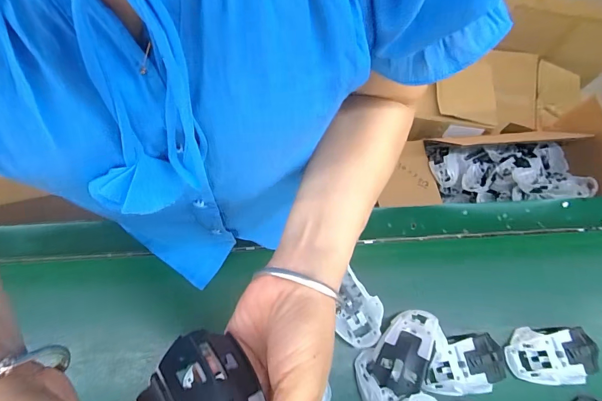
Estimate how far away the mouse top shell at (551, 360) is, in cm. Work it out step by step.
Edge pixels: (504, 356), (598, 356)
Actual size: about 11.8 cm
Size in pixels = 598 - 504 = 94 px
Focal length: about 350 px
Depth = focal length * actual size / size in pixels = 350 * 11.8 / 94 = 43.9 cm
